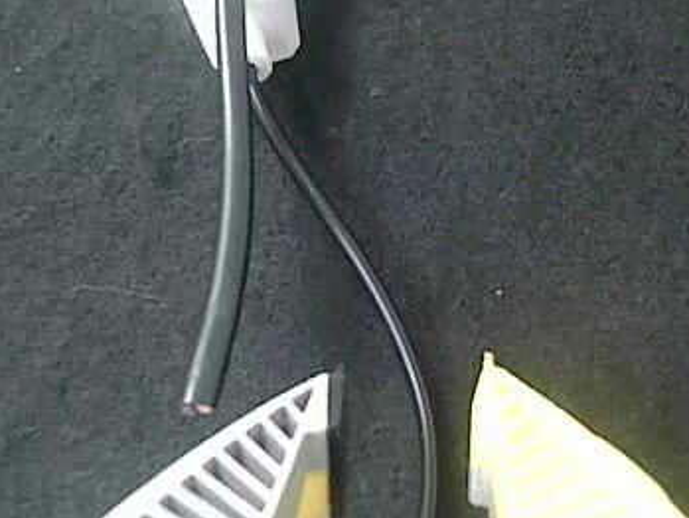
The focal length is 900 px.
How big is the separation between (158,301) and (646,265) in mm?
86

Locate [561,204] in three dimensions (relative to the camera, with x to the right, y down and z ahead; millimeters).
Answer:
(38, -10, 156)

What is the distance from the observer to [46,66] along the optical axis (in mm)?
184

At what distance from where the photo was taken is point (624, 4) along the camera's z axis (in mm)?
165

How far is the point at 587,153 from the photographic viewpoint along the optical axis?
6.23 inches

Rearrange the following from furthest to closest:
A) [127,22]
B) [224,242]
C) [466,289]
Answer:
[127,22] > [466,289] > [224,242]

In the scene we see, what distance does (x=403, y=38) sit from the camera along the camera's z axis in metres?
0.17

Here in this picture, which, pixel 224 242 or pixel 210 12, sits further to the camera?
pixel 210 12

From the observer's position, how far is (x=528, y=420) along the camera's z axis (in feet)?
0.38

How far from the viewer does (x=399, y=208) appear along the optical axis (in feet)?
0.53

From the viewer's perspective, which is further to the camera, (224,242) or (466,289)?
(466,289)

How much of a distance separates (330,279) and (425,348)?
21 mm

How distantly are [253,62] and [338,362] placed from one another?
0.181ft

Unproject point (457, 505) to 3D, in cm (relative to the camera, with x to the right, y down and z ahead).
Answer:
(1.8, 4.0, 14.5)

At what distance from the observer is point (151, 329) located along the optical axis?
16.3 centimetres

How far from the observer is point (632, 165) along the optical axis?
156mm

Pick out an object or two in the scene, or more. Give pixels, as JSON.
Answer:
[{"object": "thin black cord", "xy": [427, 435]}]
